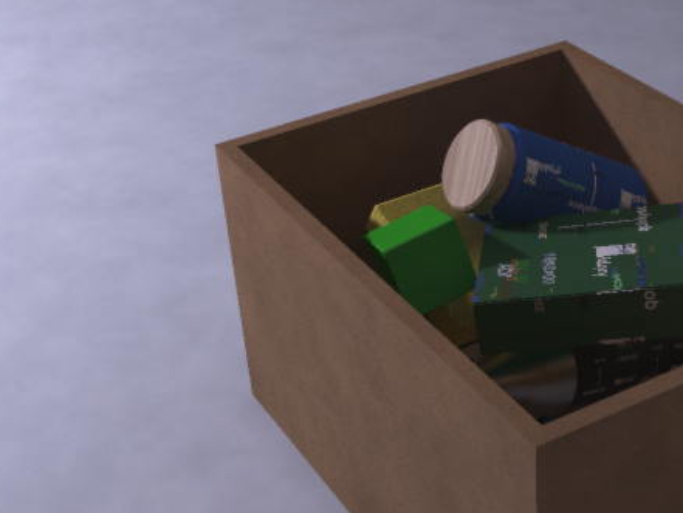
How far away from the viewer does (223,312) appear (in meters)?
1.205

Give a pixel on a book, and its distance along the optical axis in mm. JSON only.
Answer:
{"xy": [628, 276], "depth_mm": 816}

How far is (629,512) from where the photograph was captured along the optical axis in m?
0.734

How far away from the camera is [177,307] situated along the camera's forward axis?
3.994 feet

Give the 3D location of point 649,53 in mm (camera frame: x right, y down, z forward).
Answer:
(354, -233, 1591)

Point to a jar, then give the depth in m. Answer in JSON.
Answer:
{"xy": [531, 177], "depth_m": 0.903}

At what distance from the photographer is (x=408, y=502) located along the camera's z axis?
2.823 ft

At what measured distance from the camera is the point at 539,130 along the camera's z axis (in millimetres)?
1105

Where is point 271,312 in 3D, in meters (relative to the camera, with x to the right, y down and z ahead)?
(-0.049, 0.040, 0.989)

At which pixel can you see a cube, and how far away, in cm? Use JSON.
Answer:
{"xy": [423, 259], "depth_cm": 87.5}

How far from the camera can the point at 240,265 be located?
1.021m

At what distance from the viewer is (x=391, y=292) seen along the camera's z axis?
2.642 feet

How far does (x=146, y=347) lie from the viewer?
3.834 feet
